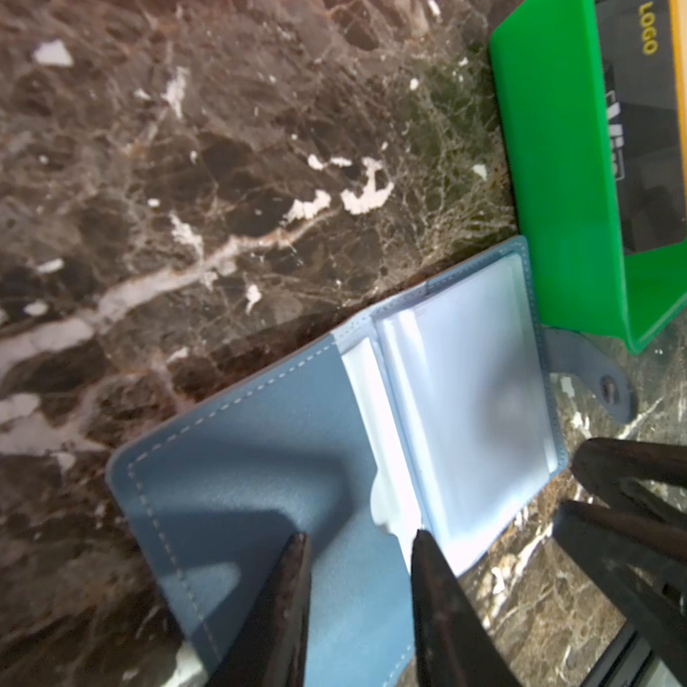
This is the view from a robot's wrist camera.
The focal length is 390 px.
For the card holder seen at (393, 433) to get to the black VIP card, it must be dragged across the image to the right.
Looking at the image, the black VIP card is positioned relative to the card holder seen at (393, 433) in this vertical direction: up.
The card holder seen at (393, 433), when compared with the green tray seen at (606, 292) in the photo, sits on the left.
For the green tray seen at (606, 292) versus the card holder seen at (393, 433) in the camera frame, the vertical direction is up.
